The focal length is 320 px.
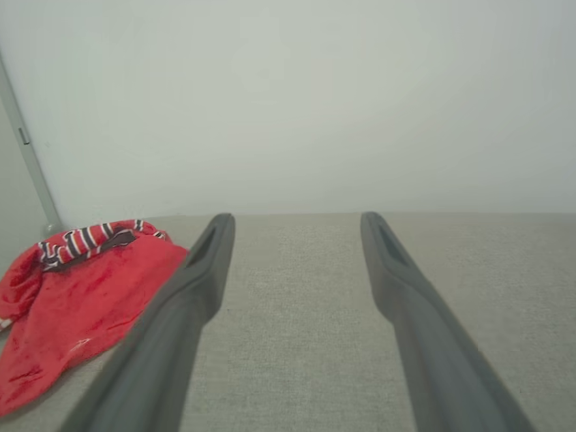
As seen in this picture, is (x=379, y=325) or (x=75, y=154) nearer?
(x=379, y=325)

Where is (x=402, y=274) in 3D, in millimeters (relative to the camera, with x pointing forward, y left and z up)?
(76, -27, -14)

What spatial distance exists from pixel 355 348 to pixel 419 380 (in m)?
0.22

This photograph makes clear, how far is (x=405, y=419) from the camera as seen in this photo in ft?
0.71

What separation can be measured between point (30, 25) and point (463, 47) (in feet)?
2.74

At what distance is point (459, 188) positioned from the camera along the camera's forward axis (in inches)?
26.31

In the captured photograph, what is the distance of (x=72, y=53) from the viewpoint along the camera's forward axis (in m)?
0.63

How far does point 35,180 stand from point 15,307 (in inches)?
22.06

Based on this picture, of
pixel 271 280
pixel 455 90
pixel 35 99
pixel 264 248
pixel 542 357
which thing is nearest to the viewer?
pixel 542 357

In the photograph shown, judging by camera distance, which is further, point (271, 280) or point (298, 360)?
point (271, 280)

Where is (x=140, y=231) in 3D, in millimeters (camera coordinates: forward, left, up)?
(364, 163, -17)

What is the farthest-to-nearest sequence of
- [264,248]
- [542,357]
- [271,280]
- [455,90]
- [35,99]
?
[35,99] → [455,90] → [264,248] → [271,280] → [542,357]

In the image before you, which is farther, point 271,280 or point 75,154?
point 75,154

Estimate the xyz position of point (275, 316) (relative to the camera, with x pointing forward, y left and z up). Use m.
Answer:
(0.305, 0.011, -0.095)

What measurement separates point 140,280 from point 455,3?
654 mm

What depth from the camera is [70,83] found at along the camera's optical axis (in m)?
0.65

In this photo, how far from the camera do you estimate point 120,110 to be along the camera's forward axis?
66.9 centimetres

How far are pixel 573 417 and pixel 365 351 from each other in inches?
5.90

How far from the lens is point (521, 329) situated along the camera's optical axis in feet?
0.88

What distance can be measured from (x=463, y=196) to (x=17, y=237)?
971mm

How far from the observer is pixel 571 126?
0.59 meters

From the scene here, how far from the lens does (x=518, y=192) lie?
0.66 m

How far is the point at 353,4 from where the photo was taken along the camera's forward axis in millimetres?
539
